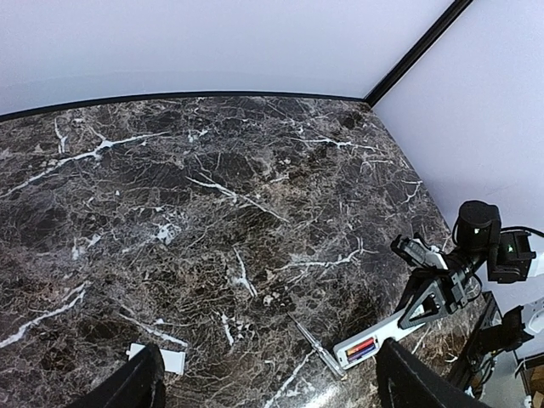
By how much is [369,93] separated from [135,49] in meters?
0.73

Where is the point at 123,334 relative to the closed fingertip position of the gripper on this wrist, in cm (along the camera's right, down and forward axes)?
(-15.7, 8.8, 18.1)

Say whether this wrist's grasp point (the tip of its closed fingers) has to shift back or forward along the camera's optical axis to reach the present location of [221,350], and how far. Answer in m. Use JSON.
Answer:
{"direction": "forward", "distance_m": 0.221}

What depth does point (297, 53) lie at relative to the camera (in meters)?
0.56

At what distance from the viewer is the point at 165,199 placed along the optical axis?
1.243 ft

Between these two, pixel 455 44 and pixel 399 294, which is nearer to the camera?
pixel 399 294

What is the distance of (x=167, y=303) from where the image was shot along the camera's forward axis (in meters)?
0.31

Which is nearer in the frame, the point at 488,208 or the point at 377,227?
the point at 488,208

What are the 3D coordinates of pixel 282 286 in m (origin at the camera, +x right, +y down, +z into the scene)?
(0.025, 0.112, 0.394)

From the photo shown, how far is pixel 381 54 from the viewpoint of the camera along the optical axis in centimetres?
68.9

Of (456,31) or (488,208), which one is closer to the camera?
(488,208)

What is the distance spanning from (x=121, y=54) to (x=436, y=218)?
0.80 metres

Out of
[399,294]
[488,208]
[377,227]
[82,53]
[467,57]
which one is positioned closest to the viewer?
[82,53]

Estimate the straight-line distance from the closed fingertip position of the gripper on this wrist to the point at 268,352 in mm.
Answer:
276

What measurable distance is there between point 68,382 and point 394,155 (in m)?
0.83

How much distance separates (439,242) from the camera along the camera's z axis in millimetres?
639

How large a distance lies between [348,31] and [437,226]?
1.739ft

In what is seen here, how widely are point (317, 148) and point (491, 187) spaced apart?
53.2 centimetres

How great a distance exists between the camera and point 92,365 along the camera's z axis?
0.24 meters

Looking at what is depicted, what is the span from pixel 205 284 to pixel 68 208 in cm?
19.9

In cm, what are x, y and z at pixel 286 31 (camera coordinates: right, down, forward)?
(4.3, -33.5, 49.7)

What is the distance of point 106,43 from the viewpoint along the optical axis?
0.34m

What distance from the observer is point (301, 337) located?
0.37m

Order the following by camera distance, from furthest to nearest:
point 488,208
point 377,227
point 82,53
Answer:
1. point 377,227
2. point 488,208
3. point 82,53

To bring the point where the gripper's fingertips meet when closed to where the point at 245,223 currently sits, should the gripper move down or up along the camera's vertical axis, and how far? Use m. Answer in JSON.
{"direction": "up", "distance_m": 0.028}

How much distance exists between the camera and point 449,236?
0.68 m

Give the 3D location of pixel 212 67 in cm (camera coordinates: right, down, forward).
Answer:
(-9.9, -25.8, 50.1)
